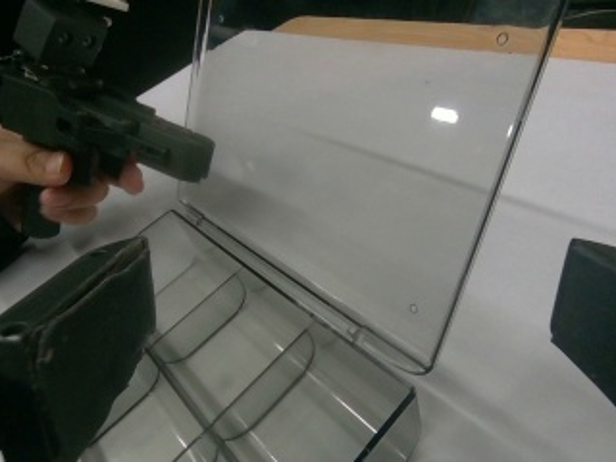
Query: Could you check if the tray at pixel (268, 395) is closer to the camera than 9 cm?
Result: No.
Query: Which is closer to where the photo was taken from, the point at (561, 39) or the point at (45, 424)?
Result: The point at (45, 424).
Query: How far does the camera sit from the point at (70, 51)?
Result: 24.3 cm.
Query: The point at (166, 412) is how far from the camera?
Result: 20.7 cm.
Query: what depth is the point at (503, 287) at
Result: 20.6 cm.
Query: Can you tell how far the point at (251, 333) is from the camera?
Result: 22.8 cm.
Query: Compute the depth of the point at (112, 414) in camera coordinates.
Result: 21.4 cm.
